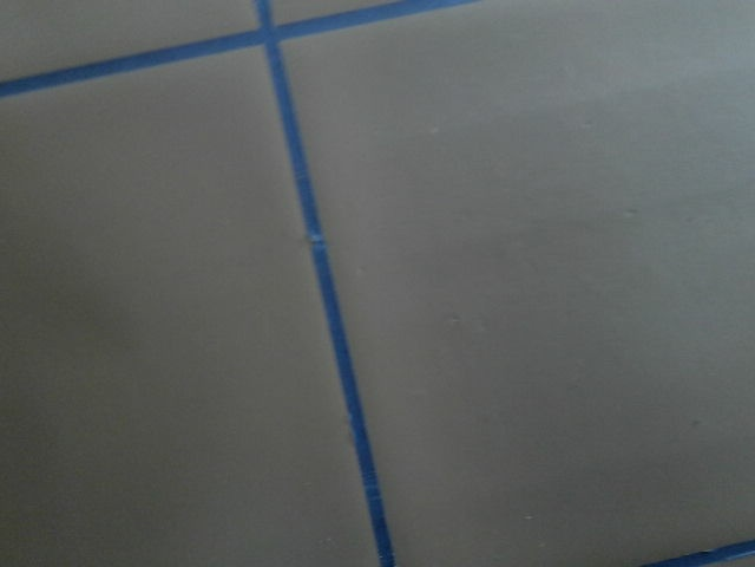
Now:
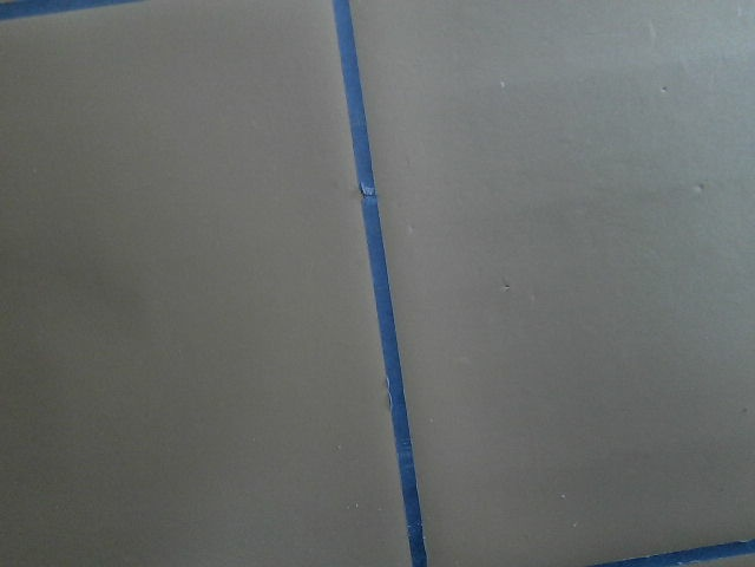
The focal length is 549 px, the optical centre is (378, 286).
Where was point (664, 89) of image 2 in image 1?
[588, 123]
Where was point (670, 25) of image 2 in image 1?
[588, 64]
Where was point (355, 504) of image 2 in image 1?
[326, 539]
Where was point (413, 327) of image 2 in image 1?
[369, 364]
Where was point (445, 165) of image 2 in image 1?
[387, 210]
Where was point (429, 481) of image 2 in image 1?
[396, 511]
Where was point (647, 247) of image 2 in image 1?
[585, 272]
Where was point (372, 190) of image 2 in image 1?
[320, 237]
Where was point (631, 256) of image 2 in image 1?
[571, 282]
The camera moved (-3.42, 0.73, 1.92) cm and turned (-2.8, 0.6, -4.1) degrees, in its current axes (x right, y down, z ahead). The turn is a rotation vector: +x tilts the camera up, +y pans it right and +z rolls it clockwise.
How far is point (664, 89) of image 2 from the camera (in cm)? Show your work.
Match in image 1: (588, 123)
Lens distortion: small
Corrected for the turn = (588, 123) rotated by (2.8, -0.6, 4.1) degrees = (597, 110)
Parallax in x = 597 - 664 = -67 px
Pixels from centre = 597 - 378 = 219 px
Depth = (focal length * move right - pixels from centre * move ahead) / parallax = (549 * (-3.42) - 219 * 1.92) / (-67) = (-1877.58 - 420.48) / (-67) = -2298.06 / (-67) = 34.3 cm
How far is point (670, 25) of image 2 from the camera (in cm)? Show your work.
Match in image 1: (588, 64)
Lens distortion: small
Corrected for the turn = (588, 64) rotated by (2.8, -0.6, 4.1) degrees = (602, 49)
Parallax in x = 602 - 670 = -68 px
Pixels from centre = 602 - 378 = 224 px
Depth = (focal length * move right - pixels from centre * move ahead) / parallax = (549 * (-3.42) - 224 * 1.92) / (-68) = (-1877.58 - 430.08) / (-68) = -2307.66 / (-68) = 33.9 cm
